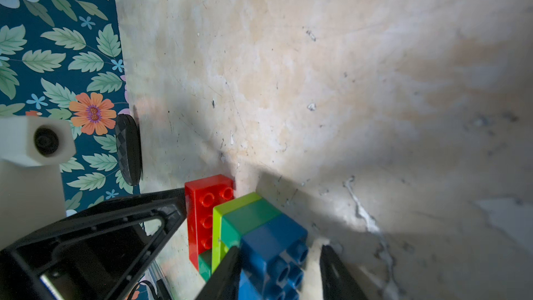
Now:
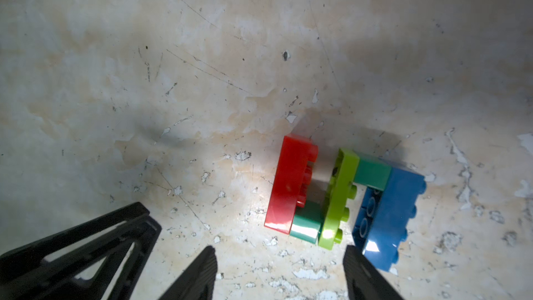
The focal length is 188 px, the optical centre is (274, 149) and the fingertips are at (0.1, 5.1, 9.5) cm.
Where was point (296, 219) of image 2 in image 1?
[200, 259]
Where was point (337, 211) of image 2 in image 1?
[215, 264]
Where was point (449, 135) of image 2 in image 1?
[349, 187]
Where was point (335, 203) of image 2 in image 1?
[214, 257]
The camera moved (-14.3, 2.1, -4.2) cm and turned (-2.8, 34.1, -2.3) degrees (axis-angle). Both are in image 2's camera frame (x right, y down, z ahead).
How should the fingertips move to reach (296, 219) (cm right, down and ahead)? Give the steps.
Same point in image 1: (200, 259)
Lens distortion: small
With the camera's turn undone = (200, 259) rotated by (2.8, -34.1, 2.3) degrees = (-1, 304)
Shift in x = -1 − 296 = -297 px
Pixels from centre = -1 − 274 = -275 px
Depth = (focal length × move right − pixels from centre × move ahead) / shift = (188 × (-14.3) − (-275) × (-4.2)) / (-297) = (-2688.4 − 1155) / (-297) = -3843.4 / (-297) = 12.9 cm
Right of the camera ≈ 1.6 cm
Down from the camera ≈ 4.5 cm
From the fingertips = (right, down, depth) − fingertips = (1.6, 4.5, 12.9) − (0.1, 5.1, 9.5) = (1.5, -0.6, 3.4) cm
Is that point where the fingertips would close? no
